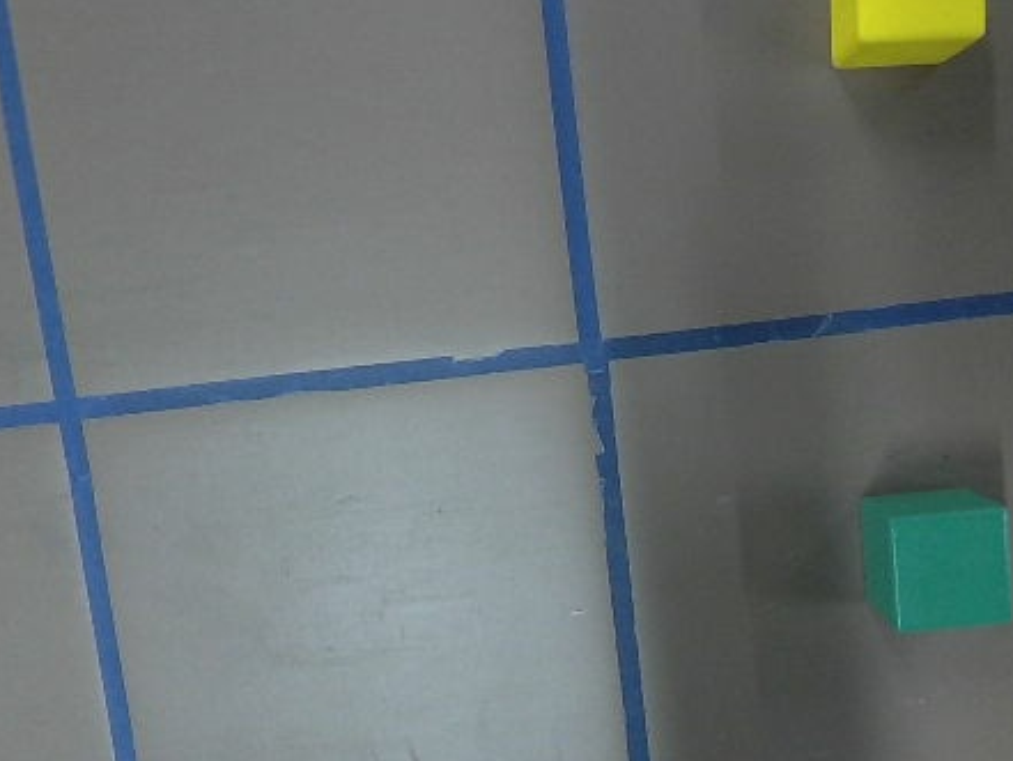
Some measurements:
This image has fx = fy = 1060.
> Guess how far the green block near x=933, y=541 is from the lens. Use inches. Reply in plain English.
The green block near x=933, y=541 appears at a camera distance of 17.3in.
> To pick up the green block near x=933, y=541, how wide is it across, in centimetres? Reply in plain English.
A grasp on the green block near x=933, y=541 requires a jaw opening of about 5.9cm.
